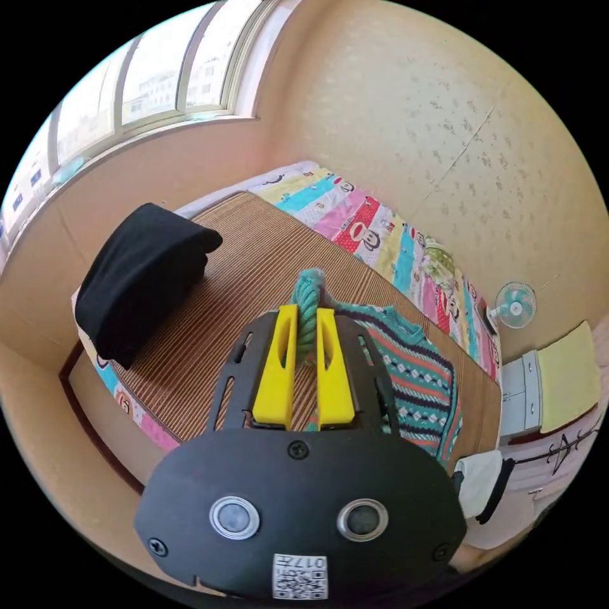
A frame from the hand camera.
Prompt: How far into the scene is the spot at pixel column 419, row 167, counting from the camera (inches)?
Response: 29.2in

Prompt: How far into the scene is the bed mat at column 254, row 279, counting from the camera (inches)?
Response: 19.2in

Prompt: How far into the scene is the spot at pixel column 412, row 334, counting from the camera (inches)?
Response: 23.6in

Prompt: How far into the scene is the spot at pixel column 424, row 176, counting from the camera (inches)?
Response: 30.1in

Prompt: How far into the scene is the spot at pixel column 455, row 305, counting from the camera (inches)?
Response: 32.0in

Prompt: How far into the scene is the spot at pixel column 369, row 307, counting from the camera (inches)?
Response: 22.0in

